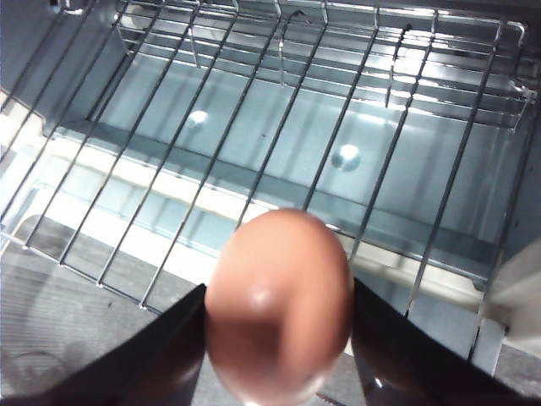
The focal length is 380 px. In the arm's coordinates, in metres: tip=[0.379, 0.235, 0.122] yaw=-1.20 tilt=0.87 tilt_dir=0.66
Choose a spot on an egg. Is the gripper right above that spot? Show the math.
Egg: at (279, 304)
Spot straight below the gripper: (280, 293)
Gap right in the picture ≈ 0.010 m
Gap up in the picture ≈ -0.009 m
Picture right, in the arm's axes = (cos(yaw), sin(yaw)) = (cos(-1.20), sin(-1.20)) = (0.362, -0.932)
Picture up, in the arm's axes = (-sin(yaw), cos(yaw)) = (0.932, 0.362)
Move = gap right × picture right + gap up × picture up = 0.010 × (0.362, -0.932) + (-0.009) × (0.932, 0.362) = (-0.005, -0.013) m
Target = tip + move = (0.379, 0.235) + (-0.005, -0.013) = (0.374, 0.222) m
Length of the move = √((-0.005)² + (-0.013)²) = 0.014 m
Lined up (within 0.02 m)? 0.014 < 0.02, so yes
